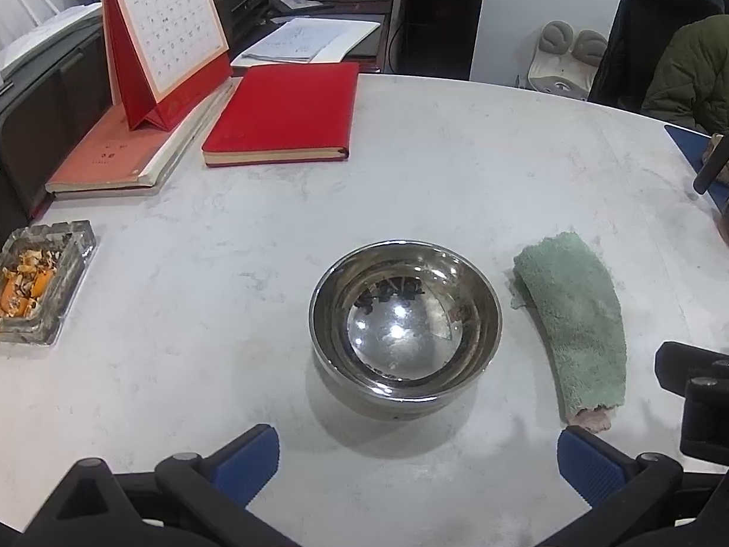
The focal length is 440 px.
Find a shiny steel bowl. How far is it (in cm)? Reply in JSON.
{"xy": [403, 323], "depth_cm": 29.9}
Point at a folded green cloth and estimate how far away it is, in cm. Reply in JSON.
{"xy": [576, 328], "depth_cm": 32.9}
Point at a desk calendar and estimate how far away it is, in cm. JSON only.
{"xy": [164, 28], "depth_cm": 36.6}
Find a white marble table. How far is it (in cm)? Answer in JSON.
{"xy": [438, 169], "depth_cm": 46.8}
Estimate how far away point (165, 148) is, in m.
0.42
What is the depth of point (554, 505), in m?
0.28
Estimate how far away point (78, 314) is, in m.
0.33
